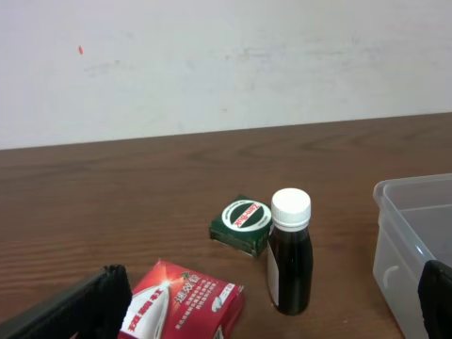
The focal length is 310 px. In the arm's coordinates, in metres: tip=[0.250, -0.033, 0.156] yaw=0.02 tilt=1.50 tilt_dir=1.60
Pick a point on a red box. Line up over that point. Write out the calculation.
Red box: pixel (185, 301)
Where the gripper would land: below the image
Offset right in the image ≈ -0.066 m
Offset up in the image ≈ 0.092 m
Image right, in the arm's axes = (cos(yaw), sin(yaw)) = (cos(0.02), sin(0.02)) = (1.000, 0.020)
Image up, in the arm's axes = (-sin(yaw), cos(yaw)) = (-0.020, 1.000)
Move = offset right · image right + offset up · image up = -0.066 · (1.000, 0.020) + 0.092 · (-0.020, 1.000) = (-0.068, 0.091) m
Target = tip + move = (0.250, -0.033) + (-0.068, 0.091) = (0.182, 0.058) m
Length of the move = √((-0.068)² + 0.091²) = 0.114 m
Lined up already (within 0.02 m)? 0.114 ≥ 0.02, so no
